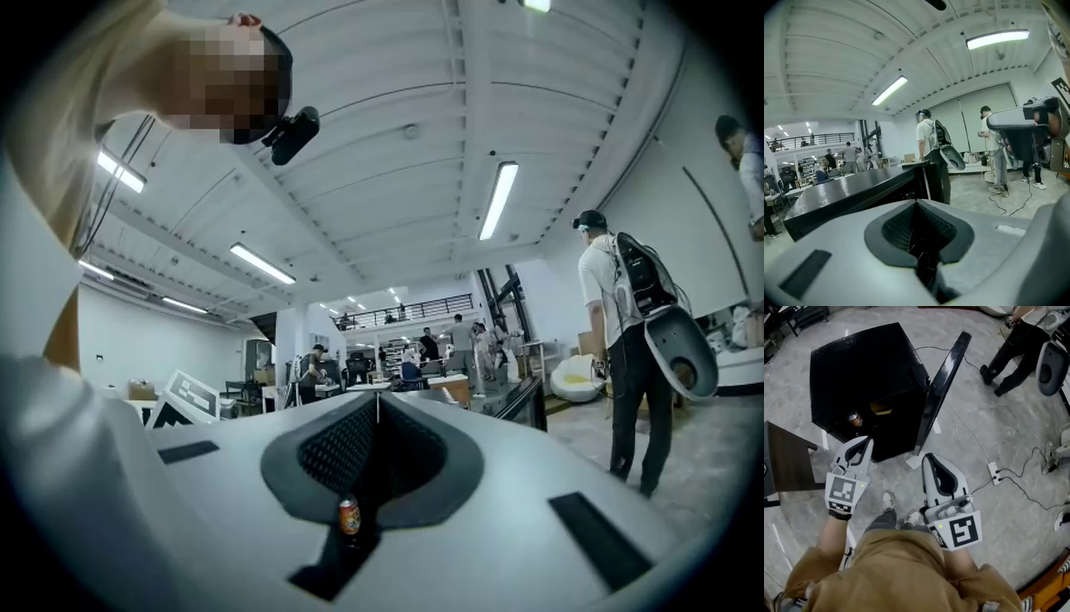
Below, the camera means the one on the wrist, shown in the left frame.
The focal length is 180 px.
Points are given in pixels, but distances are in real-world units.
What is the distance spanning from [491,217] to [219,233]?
3.547 m

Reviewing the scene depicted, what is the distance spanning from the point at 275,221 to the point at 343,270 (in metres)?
1.490

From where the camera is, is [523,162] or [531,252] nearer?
[523,162]

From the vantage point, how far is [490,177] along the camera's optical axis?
163.6cm

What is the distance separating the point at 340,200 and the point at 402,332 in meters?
3.606

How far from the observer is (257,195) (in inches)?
61.62

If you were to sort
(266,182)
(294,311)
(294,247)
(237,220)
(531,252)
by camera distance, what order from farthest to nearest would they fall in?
1. (294,311)
2. (531,252)
3. (294,247)
4. (237,220)
5. (266,182)

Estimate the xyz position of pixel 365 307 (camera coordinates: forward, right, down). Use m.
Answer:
(4.775, -0.450, 0.123)

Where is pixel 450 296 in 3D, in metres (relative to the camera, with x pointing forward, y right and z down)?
(4.832, 1.915, -0.204)

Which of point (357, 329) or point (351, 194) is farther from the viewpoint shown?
point (357, 329)

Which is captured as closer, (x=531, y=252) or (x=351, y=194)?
(x=351, y=194)

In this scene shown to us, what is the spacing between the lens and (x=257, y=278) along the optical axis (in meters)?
3.177

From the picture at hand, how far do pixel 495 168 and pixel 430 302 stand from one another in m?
3.600

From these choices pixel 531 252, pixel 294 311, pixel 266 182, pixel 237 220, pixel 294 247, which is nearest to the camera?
pixel 266 182

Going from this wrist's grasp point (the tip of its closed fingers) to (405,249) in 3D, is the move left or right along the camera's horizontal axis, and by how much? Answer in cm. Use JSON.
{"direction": "right", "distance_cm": 39.6}

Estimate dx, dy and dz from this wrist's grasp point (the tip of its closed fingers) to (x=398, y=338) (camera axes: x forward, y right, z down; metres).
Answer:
(4.782, 0.492, 0.927)

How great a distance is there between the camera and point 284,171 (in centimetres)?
139.6

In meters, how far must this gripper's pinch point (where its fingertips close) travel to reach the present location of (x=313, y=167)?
1.994

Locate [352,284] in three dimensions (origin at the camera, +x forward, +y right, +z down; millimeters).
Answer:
(3789, -612, -384)

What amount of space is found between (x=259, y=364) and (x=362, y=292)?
348.4cm

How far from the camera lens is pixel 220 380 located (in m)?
3.834

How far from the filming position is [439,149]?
1.363 m

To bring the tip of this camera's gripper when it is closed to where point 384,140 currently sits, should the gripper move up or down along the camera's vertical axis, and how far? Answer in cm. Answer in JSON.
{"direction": "up", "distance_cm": 148.3}

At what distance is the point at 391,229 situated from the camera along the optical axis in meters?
2.445

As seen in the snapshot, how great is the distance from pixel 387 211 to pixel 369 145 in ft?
2.851

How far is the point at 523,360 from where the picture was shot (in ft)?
11.261

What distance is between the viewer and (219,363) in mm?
3902
